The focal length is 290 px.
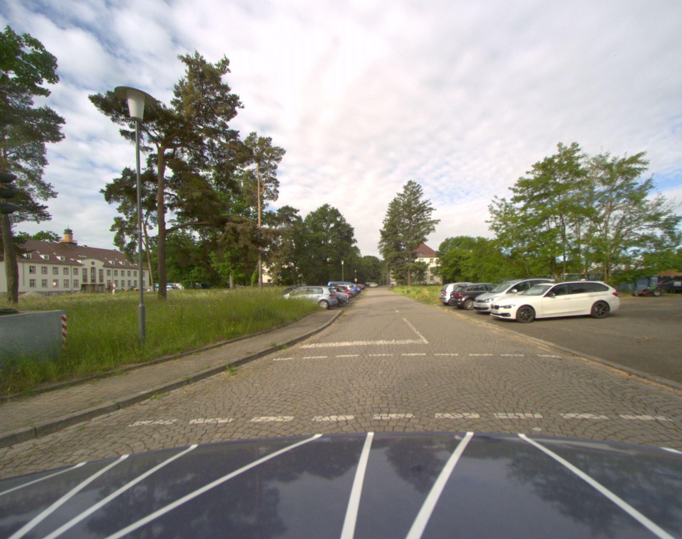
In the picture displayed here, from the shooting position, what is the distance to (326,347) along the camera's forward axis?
8.04 metres

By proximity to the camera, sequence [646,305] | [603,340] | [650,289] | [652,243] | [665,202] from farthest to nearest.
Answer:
[650,289] → [665,202] → [652,243] → [646,305] → [603,340]

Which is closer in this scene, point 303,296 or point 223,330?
point 223,330

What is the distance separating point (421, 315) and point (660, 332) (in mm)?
8404

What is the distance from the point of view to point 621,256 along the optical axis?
1819 cm

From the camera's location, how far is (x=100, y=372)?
5486 millimetres

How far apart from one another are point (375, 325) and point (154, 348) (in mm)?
7201

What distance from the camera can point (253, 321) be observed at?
986cm

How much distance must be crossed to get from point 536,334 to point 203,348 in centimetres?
941

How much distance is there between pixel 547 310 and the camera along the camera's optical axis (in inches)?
386

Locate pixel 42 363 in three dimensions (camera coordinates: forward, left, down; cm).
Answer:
(515, 471, 152)

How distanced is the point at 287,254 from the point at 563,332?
210 ft

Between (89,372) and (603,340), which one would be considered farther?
(603,340)

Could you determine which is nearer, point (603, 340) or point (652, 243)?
point (603, 340)

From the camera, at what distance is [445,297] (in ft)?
59.2

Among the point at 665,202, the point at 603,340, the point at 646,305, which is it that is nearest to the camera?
the point at 603,340

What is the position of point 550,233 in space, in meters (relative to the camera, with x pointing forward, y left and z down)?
(17.07, -13.01, -2.25)

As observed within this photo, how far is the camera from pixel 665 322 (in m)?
8.56

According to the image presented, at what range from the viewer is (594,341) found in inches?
276

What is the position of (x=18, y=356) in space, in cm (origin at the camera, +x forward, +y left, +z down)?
(488, 478, 133)

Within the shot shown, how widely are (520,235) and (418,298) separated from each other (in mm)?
10918

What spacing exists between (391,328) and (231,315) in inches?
209

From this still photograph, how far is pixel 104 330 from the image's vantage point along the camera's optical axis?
22.4 feet
